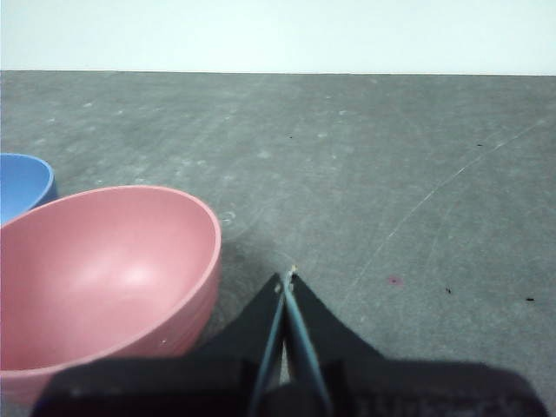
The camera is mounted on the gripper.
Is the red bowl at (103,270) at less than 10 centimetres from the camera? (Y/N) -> N
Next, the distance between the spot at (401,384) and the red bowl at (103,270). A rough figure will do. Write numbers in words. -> Twenty-seven centimetres
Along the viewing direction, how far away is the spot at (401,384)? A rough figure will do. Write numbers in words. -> Five centimetres
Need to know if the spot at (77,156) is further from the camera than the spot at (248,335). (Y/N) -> Y
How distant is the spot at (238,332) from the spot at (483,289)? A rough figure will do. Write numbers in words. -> Twenty-five centimetres
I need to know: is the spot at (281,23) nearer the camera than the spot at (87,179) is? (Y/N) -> N
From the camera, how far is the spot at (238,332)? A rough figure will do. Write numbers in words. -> Nine centimetres
